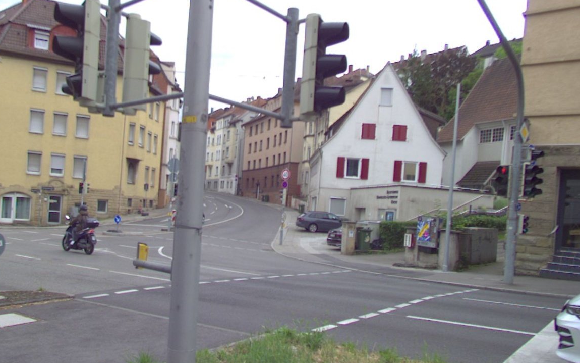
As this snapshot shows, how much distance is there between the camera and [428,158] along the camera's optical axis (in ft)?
134

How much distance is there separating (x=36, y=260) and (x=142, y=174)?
1352 inches

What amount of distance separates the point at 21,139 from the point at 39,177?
10.1 ft

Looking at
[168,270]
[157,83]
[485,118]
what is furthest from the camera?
[485,118]

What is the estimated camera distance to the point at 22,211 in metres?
36.8

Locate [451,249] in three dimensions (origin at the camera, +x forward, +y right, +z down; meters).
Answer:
(17.33, 5.15, 2.16)

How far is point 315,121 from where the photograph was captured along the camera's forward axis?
202 ft

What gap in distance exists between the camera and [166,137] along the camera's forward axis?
2111 inches

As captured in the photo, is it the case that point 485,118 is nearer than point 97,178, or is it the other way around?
point 97,178

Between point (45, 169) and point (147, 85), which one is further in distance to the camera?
point (45, 169)

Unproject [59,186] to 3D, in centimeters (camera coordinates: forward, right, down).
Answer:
(3783, -1833, 31)

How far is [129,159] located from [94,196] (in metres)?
4.83

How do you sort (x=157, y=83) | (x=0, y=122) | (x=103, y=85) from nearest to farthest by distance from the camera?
(x=157, y=83)
(x=103, y=85)
(x=0, y=122)

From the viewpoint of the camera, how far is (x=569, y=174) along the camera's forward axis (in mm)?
16244

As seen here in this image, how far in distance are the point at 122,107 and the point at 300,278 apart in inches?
1304

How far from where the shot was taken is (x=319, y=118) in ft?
199

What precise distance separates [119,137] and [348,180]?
61.9 feet

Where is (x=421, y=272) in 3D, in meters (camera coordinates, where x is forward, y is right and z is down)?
(15.37, 3.77, 2.61)

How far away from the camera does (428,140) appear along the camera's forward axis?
41.1 metres

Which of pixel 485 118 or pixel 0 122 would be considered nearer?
pixel 0 122

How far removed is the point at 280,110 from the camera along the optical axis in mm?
4408

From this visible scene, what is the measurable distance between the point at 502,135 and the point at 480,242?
104 feet

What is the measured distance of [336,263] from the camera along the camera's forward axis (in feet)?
59.0
